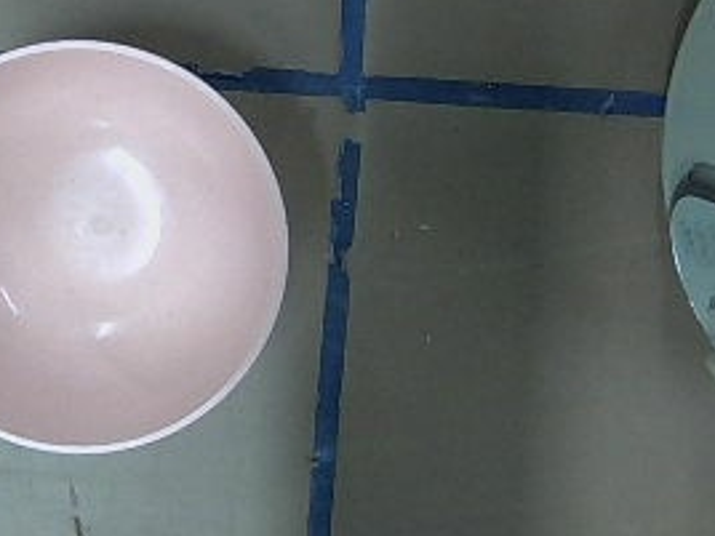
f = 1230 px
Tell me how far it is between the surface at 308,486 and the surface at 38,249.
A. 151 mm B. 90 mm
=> A. 151 mm
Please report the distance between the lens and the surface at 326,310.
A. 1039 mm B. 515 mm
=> B. 515 mm
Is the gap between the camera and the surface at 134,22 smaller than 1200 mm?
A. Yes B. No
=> A. Yes
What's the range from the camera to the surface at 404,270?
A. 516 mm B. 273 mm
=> A. 516 mm
